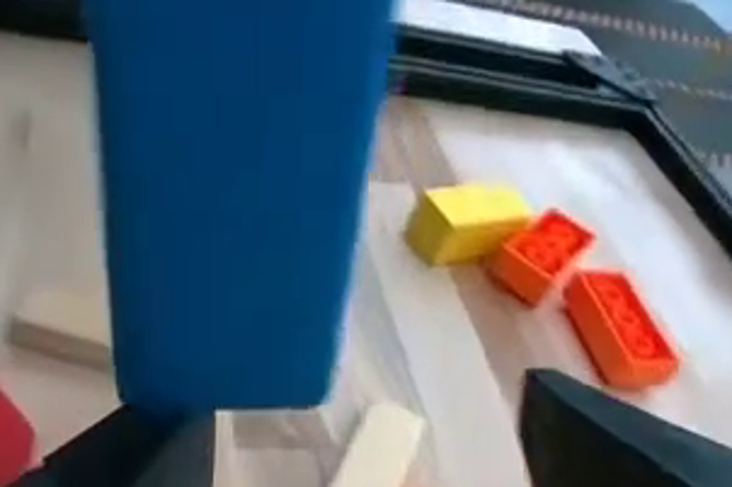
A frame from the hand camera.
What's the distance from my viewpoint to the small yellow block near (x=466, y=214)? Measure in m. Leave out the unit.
0.42

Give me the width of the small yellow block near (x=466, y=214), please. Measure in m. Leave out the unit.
0.04

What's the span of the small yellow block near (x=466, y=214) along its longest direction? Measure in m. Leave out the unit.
0.07

